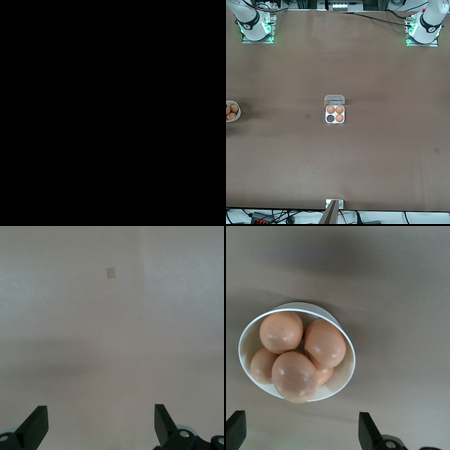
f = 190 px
> Does the TCP fall short of the bowl near x=347, y=375 after 1 inch along its heading? Write 1 for yes and 0 for no.
1
> How big is the sideways gap from the hand to the bowl near x=347, y=375, and which way?
right: 1.8 inches
> In the wrist cam, what up/down offset separates the end effector's pointing axis from the bowl near x=347, y=375?
up: 0.9 inches
